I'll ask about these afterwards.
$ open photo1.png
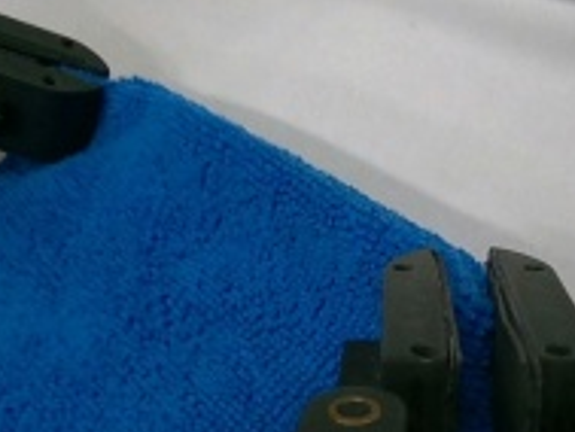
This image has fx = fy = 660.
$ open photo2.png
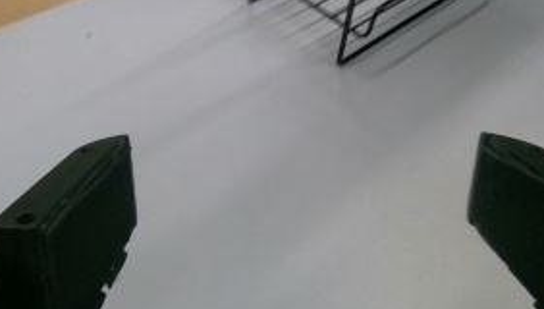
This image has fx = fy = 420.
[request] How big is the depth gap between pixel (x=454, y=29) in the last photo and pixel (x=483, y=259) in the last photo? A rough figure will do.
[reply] 12 cm
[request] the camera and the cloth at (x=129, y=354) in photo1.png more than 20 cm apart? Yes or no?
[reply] No
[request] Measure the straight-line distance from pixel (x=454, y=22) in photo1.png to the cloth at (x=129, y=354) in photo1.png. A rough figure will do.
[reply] 10 cm
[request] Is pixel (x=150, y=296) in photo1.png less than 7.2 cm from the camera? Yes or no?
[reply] No
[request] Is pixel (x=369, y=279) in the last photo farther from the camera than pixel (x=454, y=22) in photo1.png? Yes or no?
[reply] Yes
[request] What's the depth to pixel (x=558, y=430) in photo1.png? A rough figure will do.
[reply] 7 cm
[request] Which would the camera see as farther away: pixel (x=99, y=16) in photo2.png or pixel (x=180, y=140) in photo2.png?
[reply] Pixel (x=99, y=16) in photo2.png
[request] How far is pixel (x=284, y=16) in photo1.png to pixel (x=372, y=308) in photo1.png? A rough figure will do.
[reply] 11 cm
